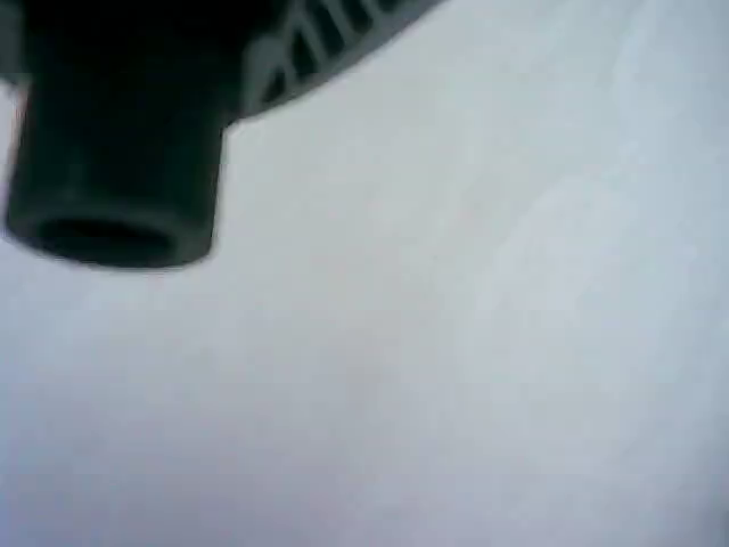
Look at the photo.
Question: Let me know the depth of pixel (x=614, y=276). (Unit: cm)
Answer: roughly 24.2 centimeters

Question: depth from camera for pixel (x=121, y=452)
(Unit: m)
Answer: roughly 0.252 meters

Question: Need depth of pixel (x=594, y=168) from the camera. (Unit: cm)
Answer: roughly 24.0 centimeters

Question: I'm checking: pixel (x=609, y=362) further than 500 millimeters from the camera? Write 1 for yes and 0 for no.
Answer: 0

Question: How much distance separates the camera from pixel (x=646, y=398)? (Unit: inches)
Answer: roughly 9.6 inches

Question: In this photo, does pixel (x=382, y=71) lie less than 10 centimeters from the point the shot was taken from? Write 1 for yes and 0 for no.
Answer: 0

